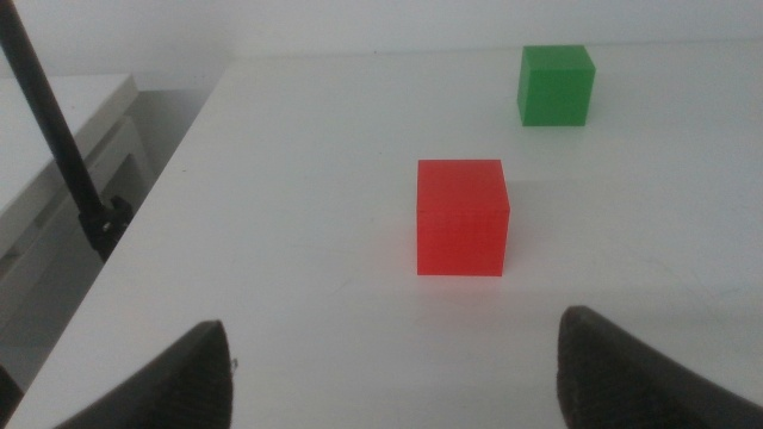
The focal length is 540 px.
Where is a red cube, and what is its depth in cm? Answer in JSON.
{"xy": [461, 204], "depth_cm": 29.1}
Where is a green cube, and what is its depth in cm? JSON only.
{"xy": [557, 72], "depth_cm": 42.2}
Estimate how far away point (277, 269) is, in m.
0.33
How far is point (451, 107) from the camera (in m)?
0.49
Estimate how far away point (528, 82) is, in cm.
43.3
